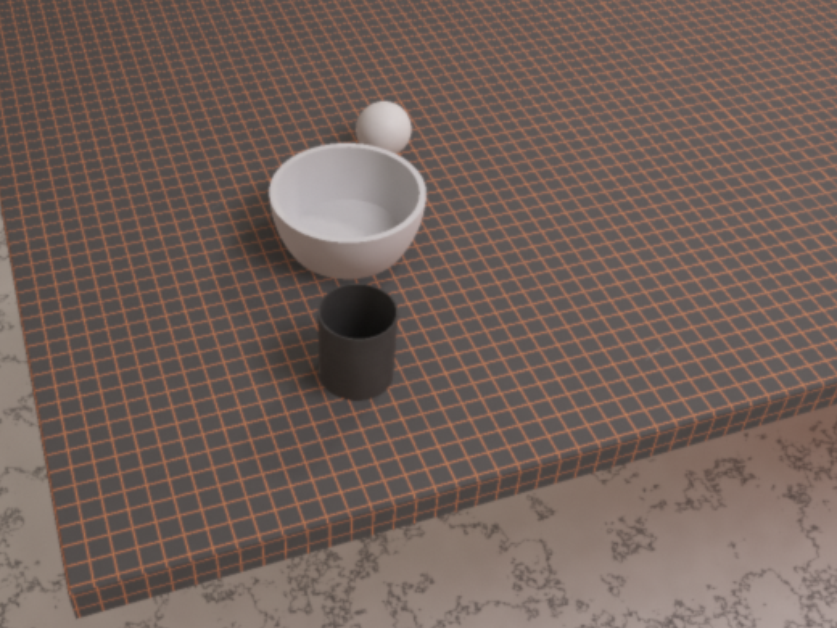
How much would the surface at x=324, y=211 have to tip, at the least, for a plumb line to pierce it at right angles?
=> 2 deg
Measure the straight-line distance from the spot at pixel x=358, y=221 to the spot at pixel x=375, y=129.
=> 80 mm
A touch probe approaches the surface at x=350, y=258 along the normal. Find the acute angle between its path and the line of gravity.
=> 79 deg
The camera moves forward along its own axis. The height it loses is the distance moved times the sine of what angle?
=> 45 deg
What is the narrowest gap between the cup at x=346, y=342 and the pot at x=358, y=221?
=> 51 mm
